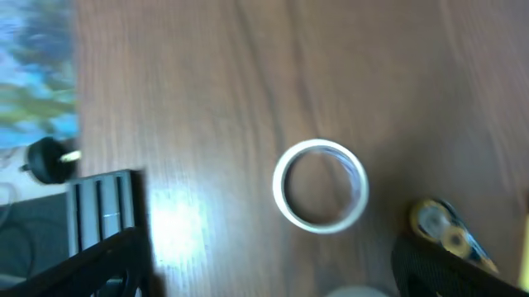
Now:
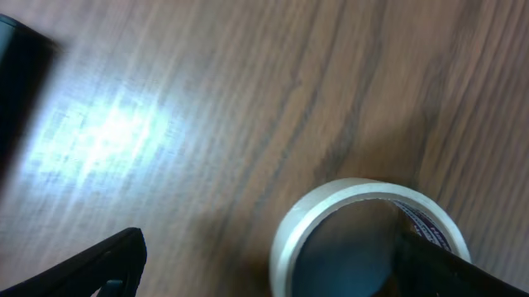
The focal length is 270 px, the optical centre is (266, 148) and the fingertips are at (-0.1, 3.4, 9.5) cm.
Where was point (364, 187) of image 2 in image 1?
[298, 147]
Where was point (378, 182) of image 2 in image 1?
[303, 141]
